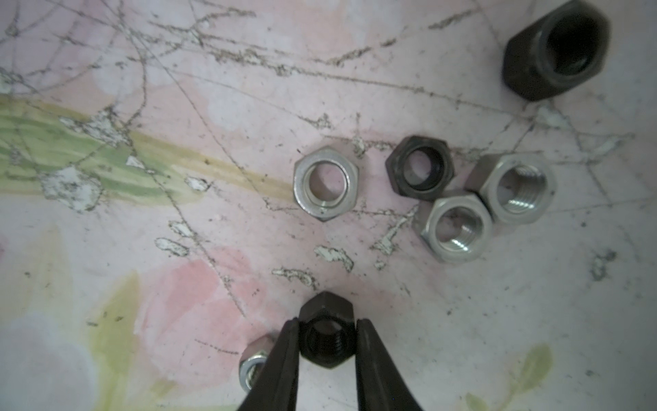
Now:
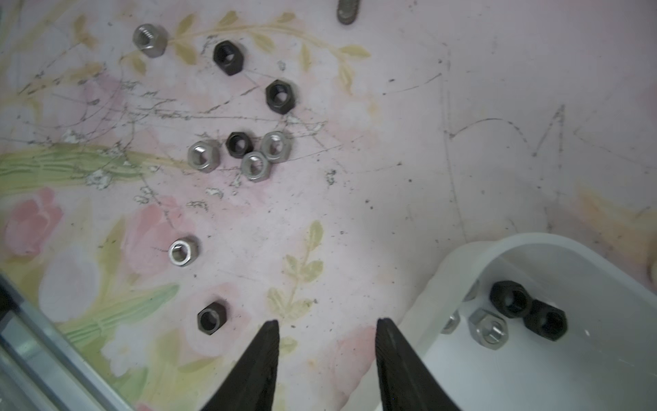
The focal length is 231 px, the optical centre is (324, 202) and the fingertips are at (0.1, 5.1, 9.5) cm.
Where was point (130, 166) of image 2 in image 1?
[144, 170]
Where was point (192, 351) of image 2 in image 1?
out of view
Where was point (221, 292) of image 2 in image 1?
out of view
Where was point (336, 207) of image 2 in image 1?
[592, 326]
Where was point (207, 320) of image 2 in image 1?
out of view
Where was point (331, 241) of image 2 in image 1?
[562, 385]
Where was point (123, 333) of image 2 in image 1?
out of view
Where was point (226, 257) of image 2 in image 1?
[347, 380]
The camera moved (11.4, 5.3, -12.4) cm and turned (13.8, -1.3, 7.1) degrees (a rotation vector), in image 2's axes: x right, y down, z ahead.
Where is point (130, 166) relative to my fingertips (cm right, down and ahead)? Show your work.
Match in image 1: (144, 170)
Lens distortion: small
Without the rotation = (144, 170) rotated by (-13.8, 1.3, -7.1) degrees = (152, 248)
Parallax in y = 248 − 166 = 82 px
Pixels from centre = 248 − 202 = 46 px
Depth = (focal length × move down − pixels from centre × move ahead) ÷ parallax = (231 × 5.3 − 46 × (-12.4)) ÷ 82 = (1224.3 − (-570.4)) ÷ 82 = 1794.7 ÷ 82 = 21.9 cm
Right of the camera ≈ -18.5 cm
Down from the camera ≈ -3.2 cm
From the fingertips = (right, down, depth) − fingertips = (-18.5, -3.2, 21.9) − (0.1, 5.1, 9.5) = (-18.6, -8.3, 12.4) cm
Between the fingers? no
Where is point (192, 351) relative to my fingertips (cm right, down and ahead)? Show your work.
Match in image 1: out of view, so can't triangulate
Estimated depth ≈ 20.6 cm
Right of the camera ≈ -11.9 cm
Down from the camera ≈ 12.4 cm
From the fingertips = (right, down, depth) − fingertips = (-11.9, 12.4, 20.6) − (0.1, 5.1, 9.5) = (-12.0, 7.3, 11.1) cm
Between the fingers? no
